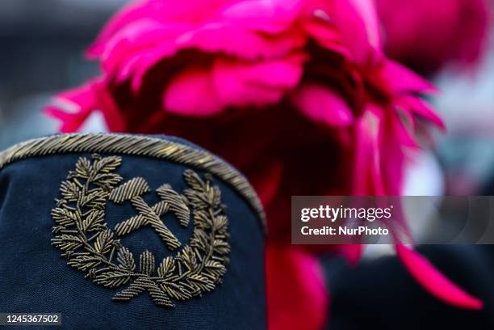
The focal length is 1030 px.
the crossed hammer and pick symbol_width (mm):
29
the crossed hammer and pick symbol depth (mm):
362
